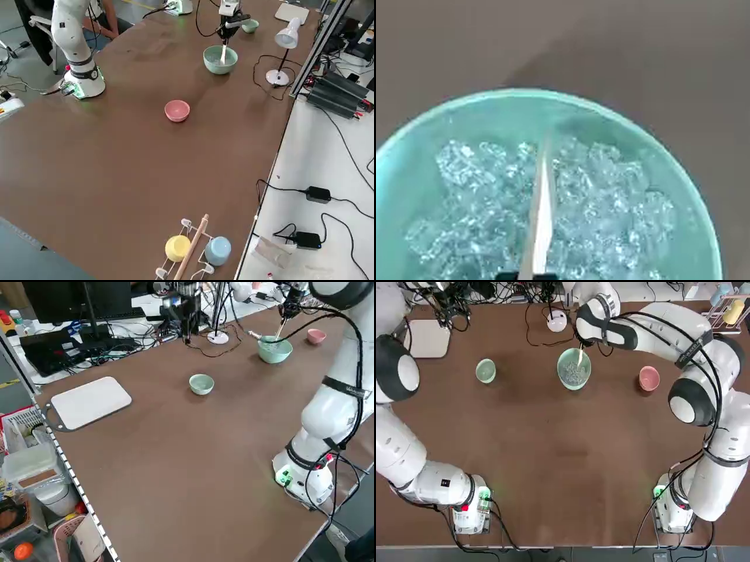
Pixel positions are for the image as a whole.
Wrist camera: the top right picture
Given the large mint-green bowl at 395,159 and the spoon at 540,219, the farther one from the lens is the large mint-green bowl.
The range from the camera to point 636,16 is thirty-four centimetres.
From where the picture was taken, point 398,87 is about thirty-five centimetres away.
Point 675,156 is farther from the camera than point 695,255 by seven centimetres.
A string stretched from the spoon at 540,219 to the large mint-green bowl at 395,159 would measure thirteen centimetres.
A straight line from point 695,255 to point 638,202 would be five centimetres long.
